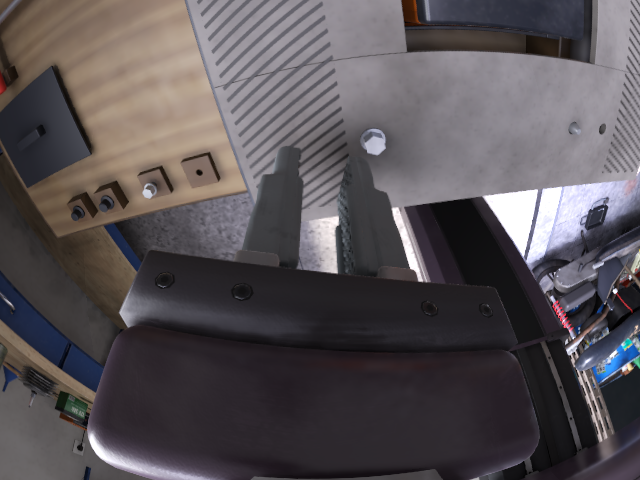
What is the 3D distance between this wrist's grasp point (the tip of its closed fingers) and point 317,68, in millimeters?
55

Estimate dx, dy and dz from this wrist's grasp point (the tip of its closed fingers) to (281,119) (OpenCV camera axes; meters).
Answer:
(-0.020, -0.031, 0.000)

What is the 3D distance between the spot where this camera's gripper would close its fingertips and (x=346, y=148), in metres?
0.027

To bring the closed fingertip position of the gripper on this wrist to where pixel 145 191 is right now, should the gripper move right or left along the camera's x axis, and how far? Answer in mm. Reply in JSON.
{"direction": "left", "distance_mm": 168}

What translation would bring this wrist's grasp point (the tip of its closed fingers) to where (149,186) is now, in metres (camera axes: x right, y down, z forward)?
(-0.165, -0.019, 0.107)

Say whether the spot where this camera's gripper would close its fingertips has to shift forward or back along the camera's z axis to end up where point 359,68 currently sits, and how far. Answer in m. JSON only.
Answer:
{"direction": "back", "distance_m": 0.018}

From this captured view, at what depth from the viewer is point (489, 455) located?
0.134ft

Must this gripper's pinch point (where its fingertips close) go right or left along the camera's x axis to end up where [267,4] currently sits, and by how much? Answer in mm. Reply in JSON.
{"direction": "left", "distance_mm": 24}

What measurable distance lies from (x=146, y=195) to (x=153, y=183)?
0.051 ft

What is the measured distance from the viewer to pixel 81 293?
1.411 m

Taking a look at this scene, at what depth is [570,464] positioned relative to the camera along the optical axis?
189 mm

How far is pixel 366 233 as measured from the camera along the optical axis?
3.93 inches

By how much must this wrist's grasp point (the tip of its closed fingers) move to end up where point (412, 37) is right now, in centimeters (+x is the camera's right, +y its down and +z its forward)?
(7.2, -12.5, 4.0)

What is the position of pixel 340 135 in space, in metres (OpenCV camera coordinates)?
(0.011, -0.057, 0.157)

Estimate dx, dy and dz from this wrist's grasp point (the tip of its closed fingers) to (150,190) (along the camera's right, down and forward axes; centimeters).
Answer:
(-16.2, -1.5, 10.4)

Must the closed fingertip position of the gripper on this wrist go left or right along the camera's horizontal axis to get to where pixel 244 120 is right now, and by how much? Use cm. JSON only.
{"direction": "left", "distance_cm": 4.1}

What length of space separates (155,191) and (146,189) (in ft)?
0.038

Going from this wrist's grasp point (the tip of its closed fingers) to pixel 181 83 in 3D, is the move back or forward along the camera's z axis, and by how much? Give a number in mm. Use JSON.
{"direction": "forward", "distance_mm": 60}

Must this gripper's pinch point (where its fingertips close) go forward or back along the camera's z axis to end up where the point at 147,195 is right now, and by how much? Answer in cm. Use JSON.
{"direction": "forward", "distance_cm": 10.7}
